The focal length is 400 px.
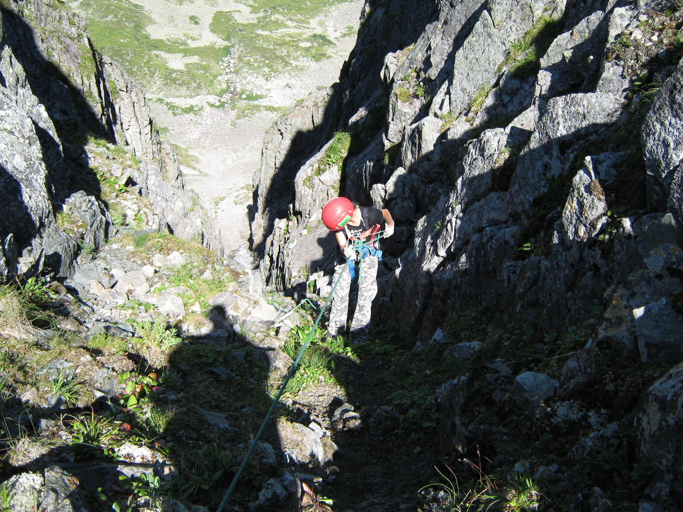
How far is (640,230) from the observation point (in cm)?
405

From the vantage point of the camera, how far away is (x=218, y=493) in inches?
131

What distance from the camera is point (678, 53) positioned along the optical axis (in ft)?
19.0

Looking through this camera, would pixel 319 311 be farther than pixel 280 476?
Yes

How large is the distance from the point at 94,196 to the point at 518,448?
15.8 meters

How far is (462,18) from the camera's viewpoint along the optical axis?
1364cm

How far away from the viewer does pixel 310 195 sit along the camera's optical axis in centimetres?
1691

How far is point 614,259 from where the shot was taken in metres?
4.25

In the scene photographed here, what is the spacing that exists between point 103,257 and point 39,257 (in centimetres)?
270

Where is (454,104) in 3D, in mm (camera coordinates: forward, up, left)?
(11336, 4302, -3222)

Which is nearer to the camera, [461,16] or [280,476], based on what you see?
[280,476]

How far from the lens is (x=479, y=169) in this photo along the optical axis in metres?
7.92

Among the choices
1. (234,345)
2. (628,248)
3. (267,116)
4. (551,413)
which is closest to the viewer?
(551,413)

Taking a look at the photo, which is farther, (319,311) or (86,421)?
(319,311)

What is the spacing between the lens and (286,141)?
30828 millimetres

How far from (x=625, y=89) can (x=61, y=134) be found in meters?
19.8

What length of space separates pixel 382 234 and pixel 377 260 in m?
0.61

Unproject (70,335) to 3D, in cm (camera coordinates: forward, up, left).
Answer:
(564, -113, 383)

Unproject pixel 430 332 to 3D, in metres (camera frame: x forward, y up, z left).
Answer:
(7.43, -1.43, -1.66)

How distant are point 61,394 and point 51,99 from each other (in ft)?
68.2

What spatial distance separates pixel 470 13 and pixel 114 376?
1471 centimetres

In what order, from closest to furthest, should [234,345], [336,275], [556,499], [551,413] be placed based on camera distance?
[556,499], [551,413], [234,345], [336,275]

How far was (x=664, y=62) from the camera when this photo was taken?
5961 millimetres
